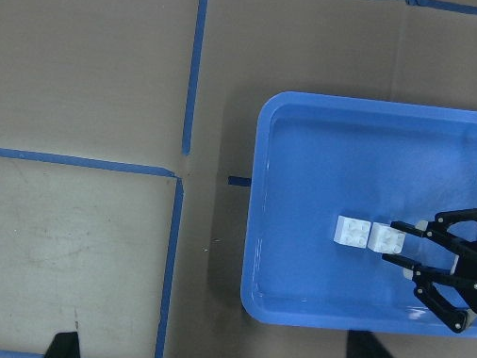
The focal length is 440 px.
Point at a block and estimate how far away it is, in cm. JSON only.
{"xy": [352, 233], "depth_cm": 51.2}
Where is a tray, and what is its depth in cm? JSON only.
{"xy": [372, 160], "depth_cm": 52.9}
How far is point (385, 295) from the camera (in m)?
0.539
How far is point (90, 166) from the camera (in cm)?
51.8
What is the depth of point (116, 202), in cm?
52.1
